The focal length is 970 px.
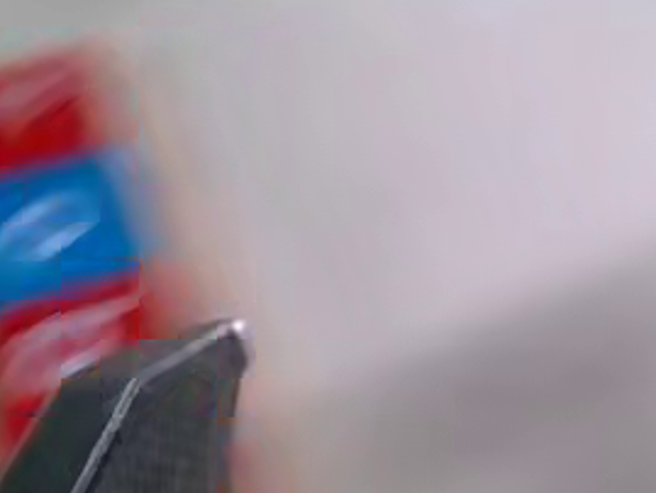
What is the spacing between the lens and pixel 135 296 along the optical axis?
0.621 ft

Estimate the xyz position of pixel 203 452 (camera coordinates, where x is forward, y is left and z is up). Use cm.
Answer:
(9.1, 1.1, -1.9)

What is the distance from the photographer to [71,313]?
7.25 inches

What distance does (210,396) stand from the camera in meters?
0.09

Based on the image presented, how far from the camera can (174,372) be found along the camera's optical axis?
0.275 ft

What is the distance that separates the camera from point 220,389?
98 millimetres

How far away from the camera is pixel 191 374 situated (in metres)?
0.09

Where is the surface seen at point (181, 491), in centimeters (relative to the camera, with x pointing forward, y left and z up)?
(8.4, 1.2, -2.1)

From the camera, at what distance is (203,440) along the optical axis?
0.09 metres

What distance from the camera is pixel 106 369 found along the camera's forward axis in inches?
3.18

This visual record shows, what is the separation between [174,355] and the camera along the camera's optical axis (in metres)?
0.09
